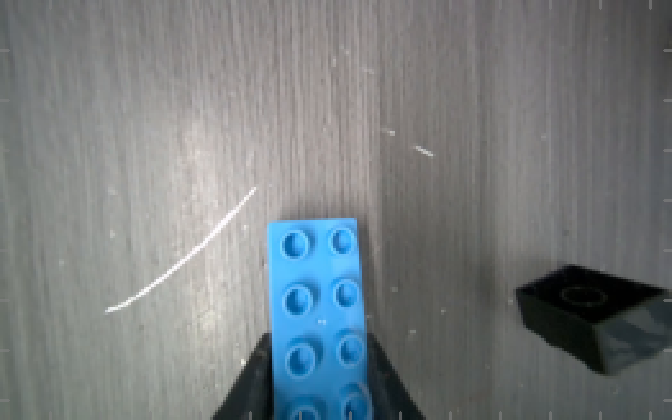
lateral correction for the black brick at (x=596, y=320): Right: 3.9 inches
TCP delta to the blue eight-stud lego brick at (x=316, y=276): Left: 0.1 inches, then up: 1.4 inches, then back: 0.0 inches
